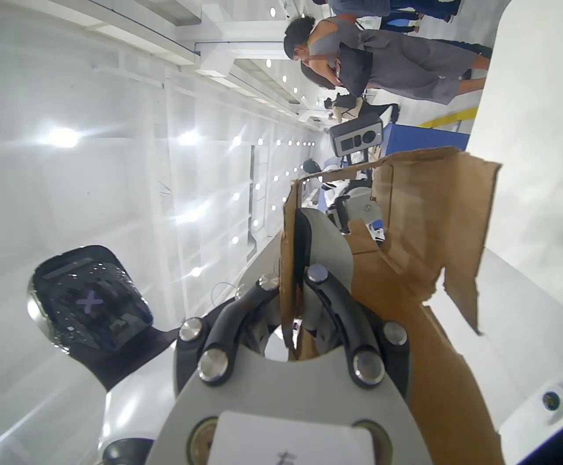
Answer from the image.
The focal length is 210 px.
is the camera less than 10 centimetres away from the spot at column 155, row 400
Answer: No
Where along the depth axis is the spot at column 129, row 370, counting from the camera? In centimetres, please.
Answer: 31.7 centimetres
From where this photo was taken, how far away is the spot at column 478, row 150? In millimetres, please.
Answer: 554 millimetres
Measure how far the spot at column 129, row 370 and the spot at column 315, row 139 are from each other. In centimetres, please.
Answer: 728.5 centimetres
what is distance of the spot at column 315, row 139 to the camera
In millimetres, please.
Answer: 6949 millimetres
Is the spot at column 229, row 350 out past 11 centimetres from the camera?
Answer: No
